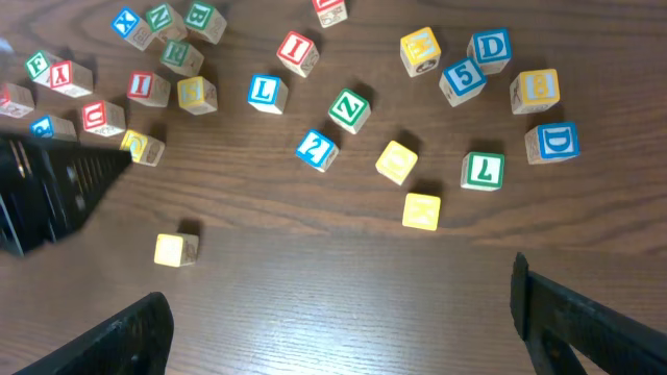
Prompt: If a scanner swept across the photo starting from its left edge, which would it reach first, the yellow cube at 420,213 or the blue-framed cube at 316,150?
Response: The blue-framed cube

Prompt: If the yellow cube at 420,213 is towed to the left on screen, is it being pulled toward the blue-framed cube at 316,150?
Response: Yes

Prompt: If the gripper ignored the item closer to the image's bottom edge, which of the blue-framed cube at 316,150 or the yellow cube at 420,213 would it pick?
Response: The blue-framed cube

